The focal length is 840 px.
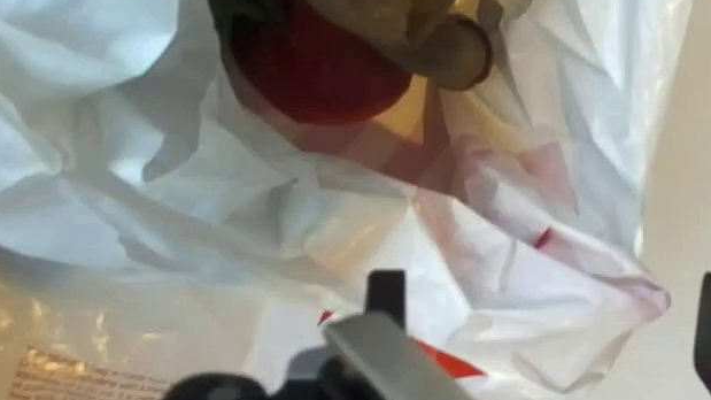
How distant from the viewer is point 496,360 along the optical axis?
38.5 cm

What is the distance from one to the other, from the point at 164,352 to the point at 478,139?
0.576ft

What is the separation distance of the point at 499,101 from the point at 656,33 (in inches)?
3.15

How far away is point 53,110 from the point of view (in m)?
0.22

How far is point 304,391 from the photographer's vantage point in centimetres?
12.2

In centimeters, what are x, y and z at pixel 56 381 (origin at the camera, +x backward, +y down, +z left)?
(-39.5, 8.3, 13.7)

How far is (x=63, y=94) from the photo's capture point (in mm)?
219

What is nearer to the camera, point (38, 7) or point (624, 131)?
point (38, 7)

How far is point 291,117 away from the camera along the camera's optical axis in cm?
36.7

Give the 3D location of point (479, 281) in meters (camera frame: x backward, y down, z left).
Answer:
(-0.378, 0.037, -0.056)

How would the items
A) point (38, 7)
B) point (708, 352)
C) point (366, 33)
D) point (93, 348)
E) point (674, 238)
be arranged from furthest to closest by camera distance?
1. point (674, 238)
2. point (93, 348)
3. point (366, 33)
4. point (38, 7)
5. point (708, 352)

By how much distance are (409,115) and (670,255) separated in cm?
22.8

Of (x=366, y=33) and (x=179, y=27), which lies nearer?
(x=179, y=27)

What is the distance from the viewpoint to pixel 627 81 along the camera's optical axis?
335mm

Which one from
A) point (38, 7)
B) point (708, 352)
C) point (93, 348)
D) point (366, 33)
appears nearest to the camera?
point (708, 352)

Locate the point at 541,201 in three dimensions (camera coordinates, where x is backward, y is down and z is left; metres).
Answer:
(-0.371, 0.001, -0.083)

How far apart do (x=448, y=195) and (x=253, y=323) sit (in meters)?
0.11

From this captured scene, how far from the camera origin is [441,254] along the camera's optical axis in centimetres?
37.9

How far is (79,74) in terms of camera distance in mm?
210

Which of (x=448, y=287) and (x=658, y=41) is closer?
(x=658, y=41)

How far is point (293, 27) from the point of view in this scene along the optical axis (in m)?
0.34

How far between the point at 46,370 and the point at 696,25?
375 mm

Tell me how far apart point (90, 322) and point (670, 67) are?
27.1cm
